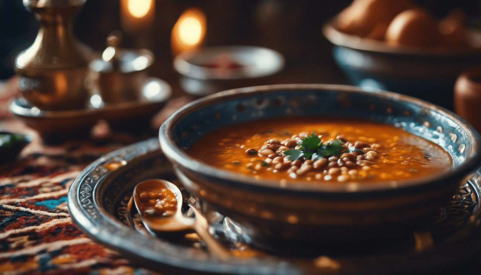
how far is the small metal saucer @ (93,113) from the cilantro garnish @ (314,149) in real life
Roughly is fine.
21 cm

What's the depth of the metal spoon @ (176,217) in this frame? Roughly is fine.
36 cm

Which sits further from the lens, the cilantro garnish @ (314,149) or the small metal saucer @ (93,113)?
The small metal saucer

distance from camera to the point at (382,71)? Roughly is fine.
54 cm

